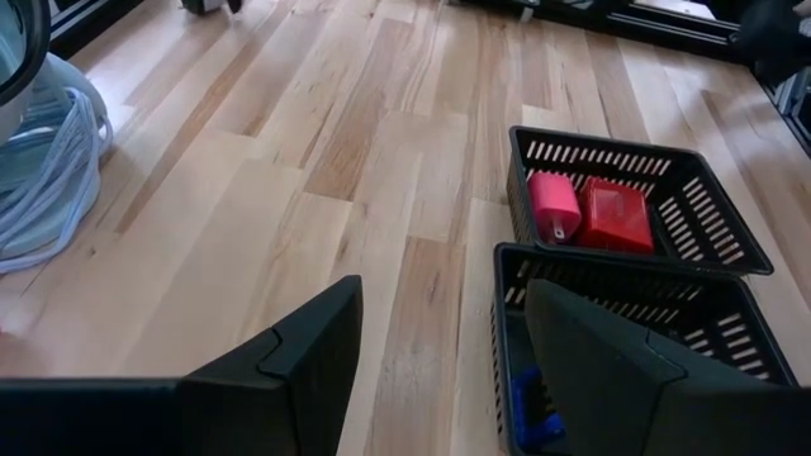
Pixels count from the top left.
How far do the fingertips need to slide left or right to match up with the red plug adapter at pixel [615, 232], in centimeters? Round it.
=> Right: 14 cm.
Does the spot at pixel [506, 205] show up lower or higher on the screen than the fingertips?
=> Higher.
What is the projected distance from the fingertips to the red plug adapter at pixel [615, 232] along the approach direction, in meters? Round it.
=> 0.18 m.
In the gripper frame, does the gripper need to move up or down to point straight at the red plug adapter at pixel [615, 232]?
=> Down.
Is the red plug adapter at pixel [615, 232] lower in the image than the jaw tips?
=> No.
